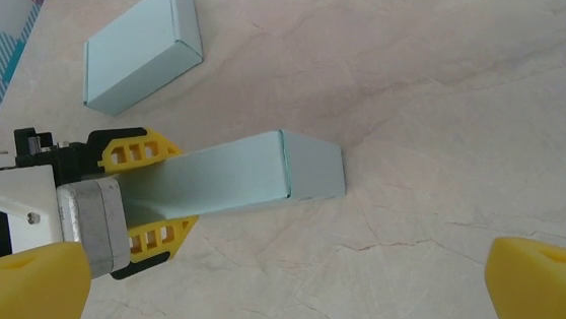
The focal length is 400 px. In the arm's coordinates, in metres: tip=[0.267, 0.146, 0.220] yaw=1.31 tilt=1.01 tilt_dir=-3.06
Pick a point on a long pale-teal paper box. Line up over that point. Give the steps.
Long pale-teal paper box: at (265, 175)
Going straight down, the gripper lands at: (436, 291)
Gap right in the picture: about -0.068 m
Gap up in the picture: about 0.060 m
Picture right, in the arm's axes = (cos(yaw), sin(yaw)) = (cos(1.31), sin(1.31)) = (0.258, 0.966)
Picture up, in the arm's axes = (-sin(yaw), cos(yaw)) = (-0.966, 0.258)
Move = gap right * picture right + gap up * picture up = -0.068 * (0.258, 0.966) + 0.060 * (-0.966, 0.258) = (-0.076, -0.050) m
New position = tip + move = (0.267, 0.146) + (-0.076, -0.050) = (0.191, 0.096) m
Distance to move = sqrt((-0.076)^2 + (-0.050)^2) = 0.091 m
Lined up before moving (within 0.02 m)? 0.091 >= 0.02, so no
